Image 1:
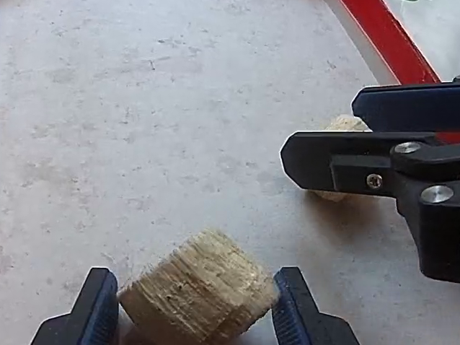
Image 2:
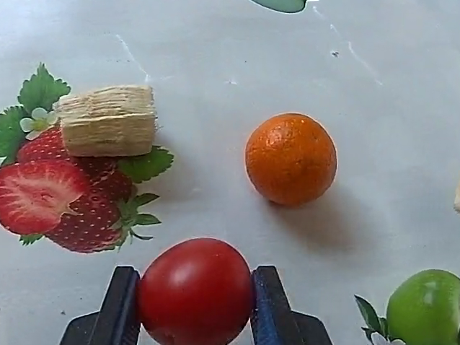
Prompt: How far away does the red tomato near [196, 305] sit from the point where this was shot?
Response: 0.105 m

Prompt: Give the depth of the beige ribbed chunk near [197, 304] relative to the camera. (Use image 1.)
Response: 0.099 m

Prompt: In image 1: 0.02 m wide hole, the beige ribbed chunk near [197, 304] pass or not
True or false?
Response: false

